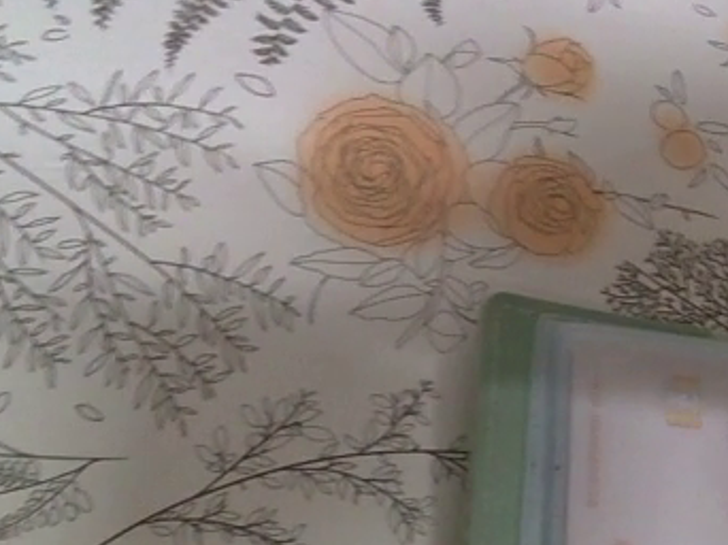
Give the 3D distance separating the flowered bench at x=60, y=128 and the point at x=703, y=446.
15.9 cm
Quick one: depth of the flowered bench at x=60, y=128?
19.2 cm
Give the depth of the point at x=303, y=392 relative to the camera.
17.9 cm
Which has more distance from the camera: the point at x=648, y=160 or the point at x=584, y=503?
the point at x=648, y=160
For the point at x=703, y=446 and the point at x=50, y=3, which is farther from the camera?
the point at x=50, y=3
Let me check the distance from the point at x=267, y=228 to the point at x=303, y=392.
3.8 cm
